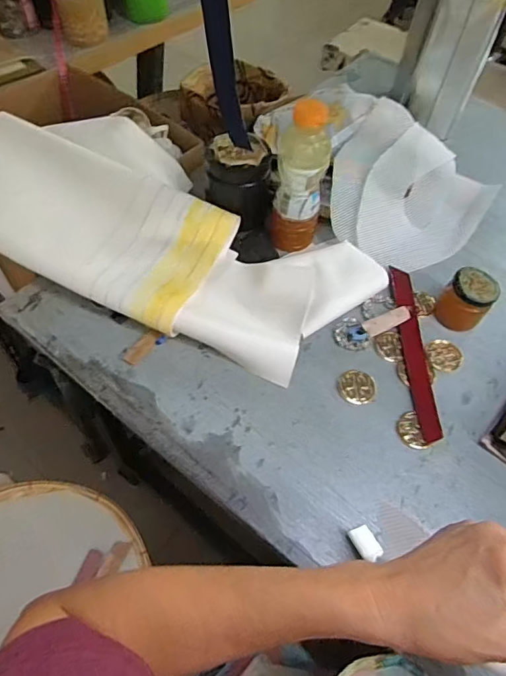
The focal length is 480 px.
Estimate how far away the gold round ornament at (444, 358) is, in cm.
62.2
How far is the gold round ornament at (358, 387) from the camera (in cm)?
59.5
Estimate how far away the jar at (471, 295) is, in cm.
62.9
